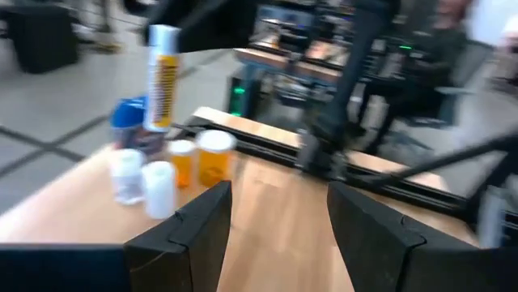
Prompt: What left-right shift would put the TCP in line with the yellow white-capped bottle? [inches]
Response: 3.1 to the left

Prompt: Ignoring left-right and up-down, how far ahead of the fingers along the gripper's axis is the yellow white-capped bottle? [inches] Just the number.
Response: 3.2

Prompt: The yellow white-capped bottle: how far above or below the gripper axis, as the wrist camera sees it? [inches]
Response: 1.1 up

